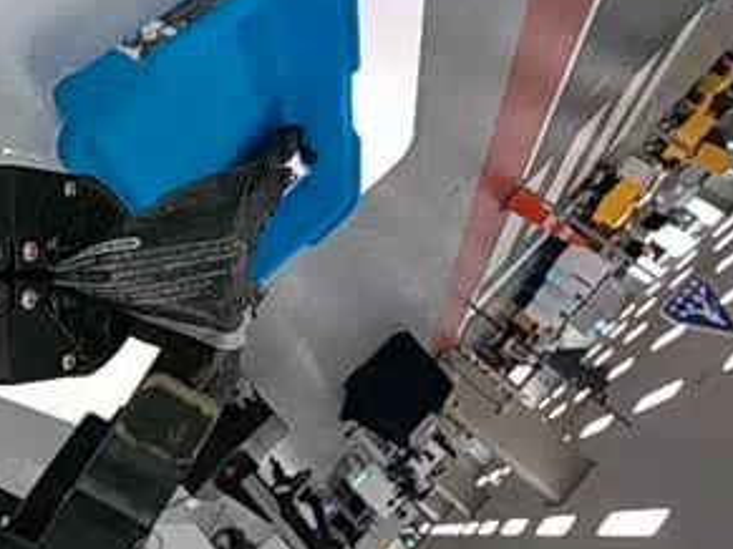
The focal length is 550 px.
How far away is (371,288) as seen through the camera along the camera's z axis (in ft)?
12.874

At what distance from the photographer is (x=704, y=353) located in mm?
6373

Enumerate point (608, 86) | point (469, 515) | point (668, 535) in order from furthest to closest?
point (469, 515)
point (608, 86)
point (668, 535)

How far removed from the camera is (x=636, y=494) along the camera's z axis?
5.298 meters

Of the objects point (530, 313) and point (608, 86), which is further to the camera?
point (530, 313)

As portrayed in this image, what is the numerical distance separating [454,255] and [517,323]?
168.53 inches

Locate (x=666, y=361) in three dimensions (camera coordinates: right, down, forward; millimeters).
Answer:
(3624, 1063, 7041)

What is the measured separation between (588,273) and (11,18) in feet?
28.637

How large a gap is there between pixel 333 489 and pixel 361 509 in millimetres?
608

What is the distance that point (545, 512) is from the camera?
6770mm

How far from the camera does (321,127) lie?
0.526 meters

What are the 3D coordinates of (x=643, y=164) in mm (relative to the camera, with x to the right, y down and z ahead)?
(3866, -1549, 8103)

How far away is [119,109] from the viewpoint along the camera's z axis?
0.299 m

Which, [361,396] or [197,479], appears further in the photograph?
[361,396]

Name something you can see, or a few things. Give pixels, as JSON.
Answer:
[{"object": "packet", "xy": [177, 258]}]

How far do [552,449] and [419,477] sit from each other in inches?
70.29

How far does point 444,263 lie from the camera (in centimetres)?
497.1

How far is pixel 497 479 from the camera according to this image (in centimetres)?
853.3
